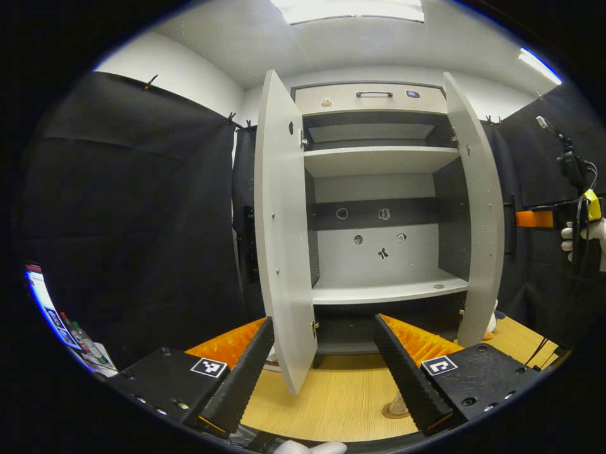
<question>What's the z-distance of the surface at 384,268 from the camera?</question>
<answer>About 70.0 cm.</answer>
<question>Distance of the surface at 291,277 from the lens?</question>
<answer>It's about 35.2 cm away.</answer>
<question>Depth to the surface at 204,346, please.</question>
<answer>9.0 cm.</answer>
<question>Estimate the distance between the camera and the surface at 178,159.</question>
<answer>About 74.9 cm.</answer>
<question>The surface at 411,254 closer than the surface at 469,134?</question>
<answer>nope</answer>
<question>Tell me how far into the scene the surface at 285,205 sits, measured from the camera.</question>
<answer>Somewhere near 35.1 cm.</answer>
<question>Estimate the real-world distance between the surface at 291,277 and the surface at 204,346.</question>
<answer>About 26.6 cm.</answer>
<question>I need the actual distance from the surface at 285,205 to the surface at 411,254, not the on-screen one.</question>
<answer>Somewhere around 56.7 cm.</answer>
